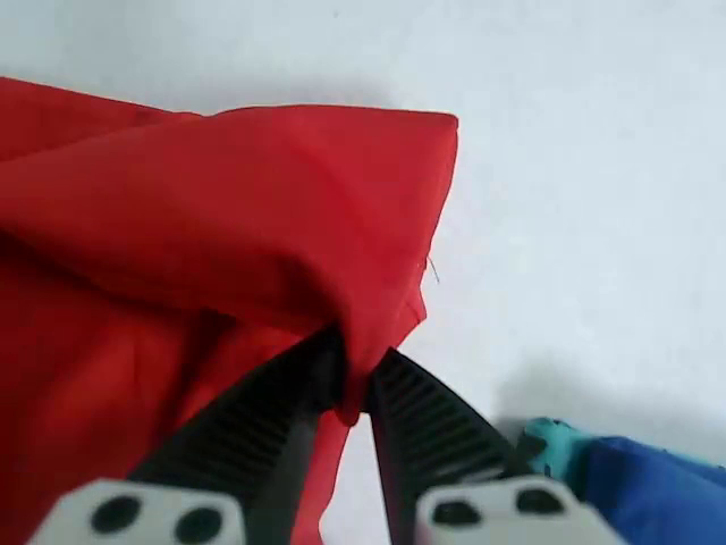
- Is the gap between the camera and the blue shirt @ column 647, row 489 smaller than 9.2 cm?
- No.
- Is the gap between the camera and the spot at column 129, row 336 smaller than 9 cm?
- No.
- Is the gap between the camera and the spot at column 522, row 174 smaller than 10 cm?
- No.
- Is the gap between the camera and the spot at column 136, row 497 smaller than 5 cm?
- No.
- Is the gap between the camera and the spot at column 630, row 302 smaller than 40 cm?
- Yes.
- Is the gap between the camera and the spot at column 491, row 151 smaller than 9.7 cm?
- No.
